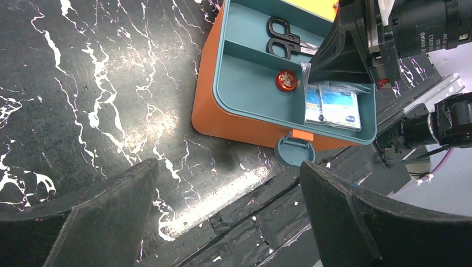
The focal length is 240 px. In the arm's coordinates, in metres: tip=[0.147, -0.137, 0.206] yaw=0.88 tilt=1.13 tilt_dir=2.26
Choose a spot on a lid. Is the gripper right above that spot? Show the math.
Lid: at (294, 149)
Spot straight below the gripper: (175, 177)
Error right in the image ≈ 0.108 m
Error up in the image ≈ 0.027 m
Image right, in the arm's axes = (cos(yaw), sin(yaw)) = (cos(0.88), sin(0.88)) = (0.637, 0.771)
Image up, in the arm's axes = (-sin(yaw), cos(yaw)) = (-0.771, 0.637)
Move = error right · image right + error up · image up = 0.108 · (0.637, 0.771) + 0.027 · (-0.771, 0.637) = (0.048, 0.100) m
New position = tip + move = (0.147, -0.137) + (0.048, 0.100) = (0.195, -0.037) m
Distance to move = √(0.048² + 0.100²) = 0.111 m
Lined up (within 0.02 m)? 0.111 ≥ 0.02, so no
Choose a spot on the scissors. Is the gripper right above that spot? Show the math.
Scissors: at (287, 40)
Spot straight below the gripper: (175, 177)
Error right in the image ≈ 0.113 m
Error up in the image ≈ 0.170 m
Image right, in the arm's axes = (cos(yaw), sin(yaw)) = (cos(0.88), sin(0.88)) = (0.637, 0.771)
Image up, in the arm's axes = (-sin(yaw), cos(yaw)) = (-0.771, 0.637)
Move = error right · image right + error up · image up = 0.113 · (0.637, 0.771) + 0.170 · (-0.771, 0.637) = (-0.059, 0.195) m
New position = tip + move = (0.147, -0.137) + (-0.059, 0.195) = (0.088, 0.058) m
Distance to move = √((-0.059)² + 0.195²) = 0.204 m
Lined up (within 0.02 m)? 0.204 ≥ 0.02, so no
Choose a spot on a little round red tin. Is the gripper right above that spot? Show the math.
Little round red tin: at (285, 79)
Spot straight below the gripper: (175, 177)
Error right in the image ≈ 0.105 m
Error up in the image ≈ 0.113 m
Image right, in the arm's axes = (cos(yaw), sin(yaw)) = (cos(0.88), sin(0.88)) = (0.637, 0.771)
Image up, in the arm's axes = (-sin(yaw), cos(yaw)) = (-0.771, 0.637)
Move = error right · image right + error up · image up = 0.105 · (0.637, 0.771) + 0.113 · (-0.771, 0.637) = (-0.020, 0.153) m
New position = tip + move = (0.147, -0.137) + (-0.020, 0.153) = (0.127, 0.016) m
Distance to move = √((-0.020)² + 0.153²) = 0.154 m
Lined up (within 0.02 m)? 0.154 ≥ 0.02, so no
